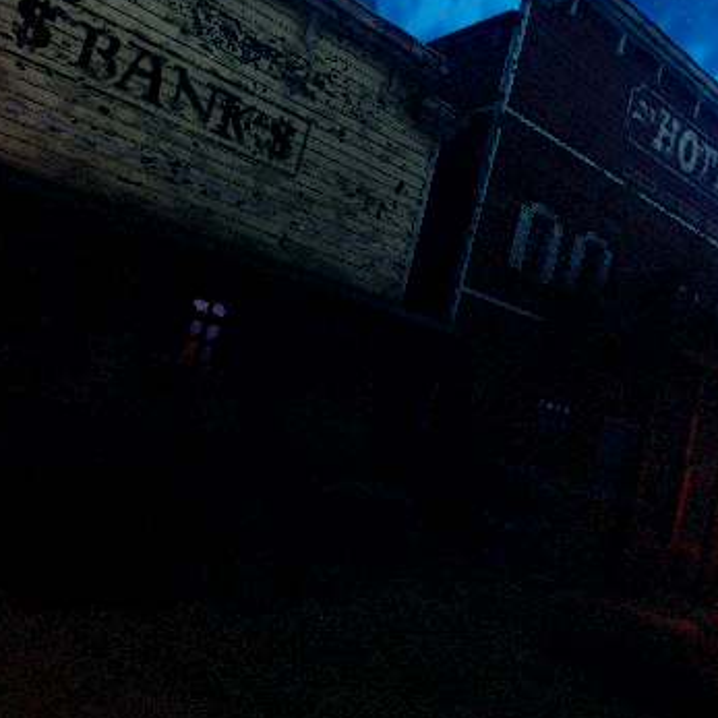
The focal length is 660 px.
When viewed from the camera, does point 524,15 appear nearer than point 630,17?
Yes

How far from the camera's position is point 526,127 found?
562 inches

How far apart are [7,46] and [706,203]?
59.0 feet

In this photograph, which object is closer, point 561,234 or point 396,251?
point 396,251

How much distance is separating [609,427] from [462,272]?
677 inches

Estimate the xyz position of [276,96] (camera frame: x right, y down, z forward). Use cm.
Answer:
(-139, -441, 1065)

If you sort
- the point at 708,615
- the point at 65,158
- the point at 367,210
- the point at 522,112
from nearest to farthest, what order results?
the point at 65,158 < the point at 367,210 < the point at 708,615 < the point at 522,112

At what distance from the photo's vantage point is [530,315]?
15118 millimetres

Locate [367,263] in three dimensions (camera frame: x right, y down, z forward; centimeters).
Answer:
(14, -181, 1218)

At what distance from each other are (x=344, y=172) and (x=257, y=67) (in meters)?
2.34

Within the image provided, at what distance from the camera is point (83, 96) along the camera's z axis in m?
8.96

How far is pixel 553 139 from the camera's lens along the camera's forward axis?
1483 cm

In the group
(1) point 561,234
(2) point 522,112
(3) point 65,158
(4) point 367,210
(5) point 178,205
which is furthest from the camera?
(1) point 561,234

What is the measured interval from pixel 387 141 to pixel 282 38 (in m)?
2.69

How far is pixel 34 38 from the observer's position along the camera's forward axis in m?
8.49

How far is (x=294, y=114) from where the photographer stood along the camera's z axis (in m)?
10.9

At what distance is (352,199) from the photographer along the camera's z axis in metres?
11.8

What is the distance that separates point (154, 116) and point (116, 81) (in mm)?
696

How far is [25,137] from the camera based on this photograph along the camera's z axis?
8615mm

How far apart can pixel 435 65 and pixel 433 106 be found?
77 cm

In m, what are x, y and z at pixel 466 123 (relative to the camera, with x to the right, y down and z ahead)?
(2.11, -4.67, 12.72)

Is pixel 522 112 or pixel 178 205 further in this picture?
pixel 522 112

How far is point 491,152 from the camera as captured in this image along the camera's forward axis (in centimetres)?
1374
